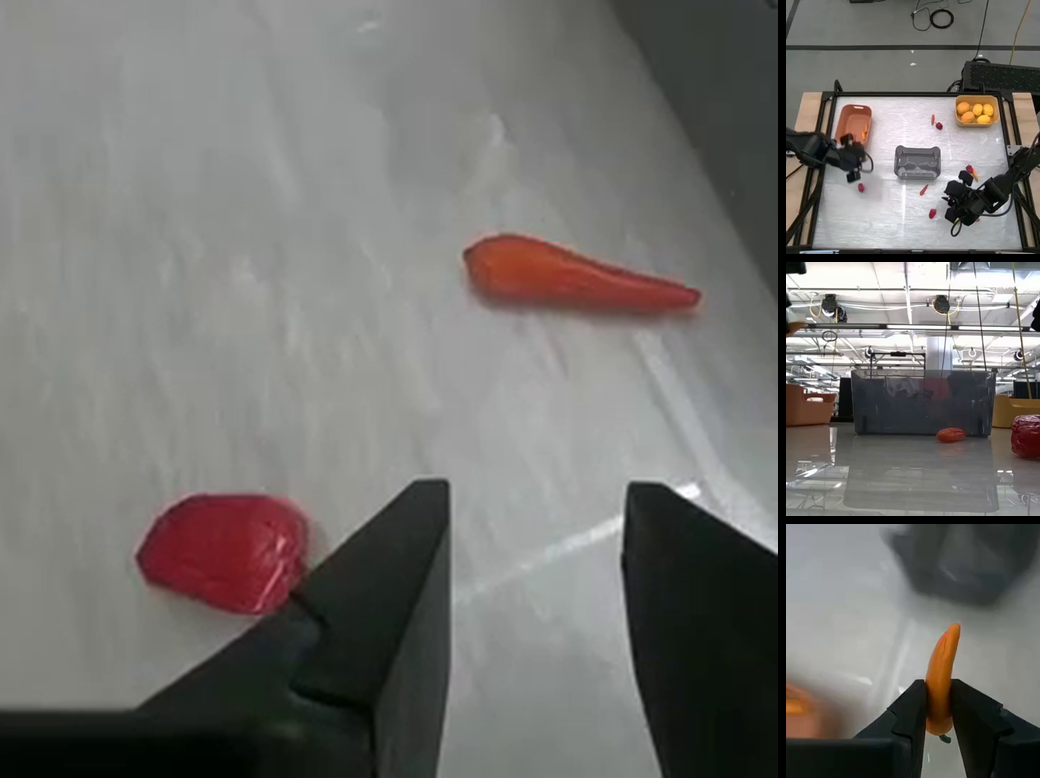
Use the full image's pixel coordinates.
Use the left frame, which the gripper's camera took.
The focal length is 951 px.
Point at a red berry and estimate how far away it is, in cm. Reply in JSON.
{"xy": [222, 546], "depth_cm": 20.3}
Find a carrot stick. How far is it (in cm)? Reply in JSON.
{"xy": [575, 272], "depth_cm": 23.3}
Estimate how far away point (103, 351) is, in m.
0.246
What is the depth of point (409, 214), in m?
0.253
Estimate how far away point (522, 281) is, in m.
0.235
